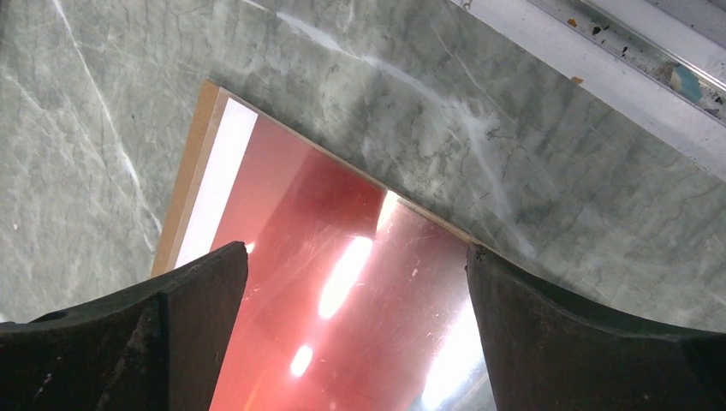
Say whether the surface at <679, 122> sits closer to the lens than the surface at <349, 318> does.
yes

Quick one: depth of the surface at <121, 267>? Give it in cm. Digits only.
23.6

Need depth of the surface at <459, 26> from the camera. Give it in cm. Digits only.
13.8

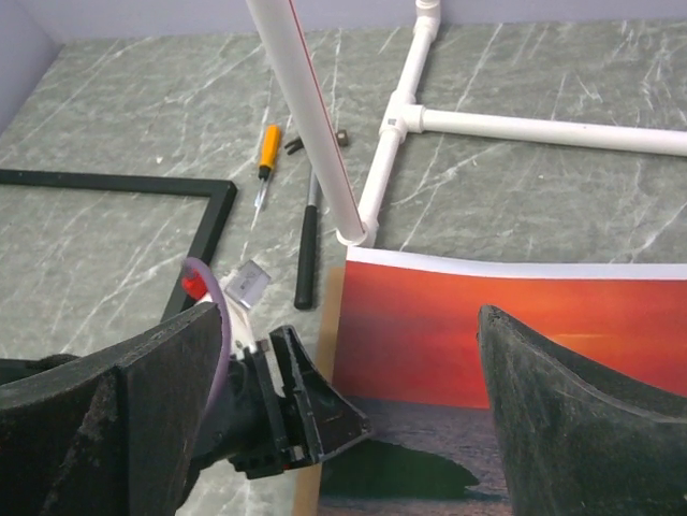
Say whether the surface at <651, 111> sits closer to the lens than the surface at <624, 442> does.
no

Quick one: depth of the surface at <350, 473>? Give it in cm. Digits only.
41.7

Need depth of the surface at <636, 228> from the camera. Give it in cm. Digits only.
46.6

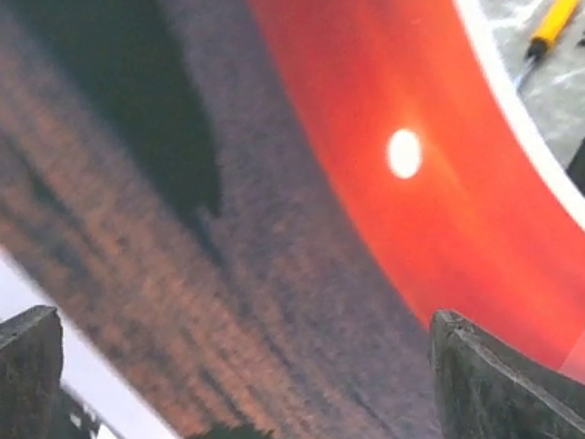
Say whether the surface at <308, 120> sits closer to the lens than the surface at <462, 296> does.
yes

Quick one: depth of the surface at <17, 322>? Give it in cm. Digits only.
12.8

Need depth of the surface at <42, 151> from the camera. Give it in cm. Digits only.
20.7

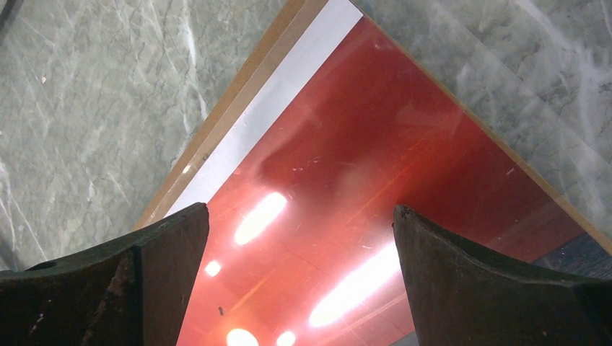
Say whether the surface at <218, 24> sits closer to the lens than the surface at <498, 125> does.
no

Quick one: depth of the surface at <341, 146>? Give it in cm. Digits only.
15.8

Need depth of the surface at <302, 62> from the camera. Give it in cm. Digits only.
15.4

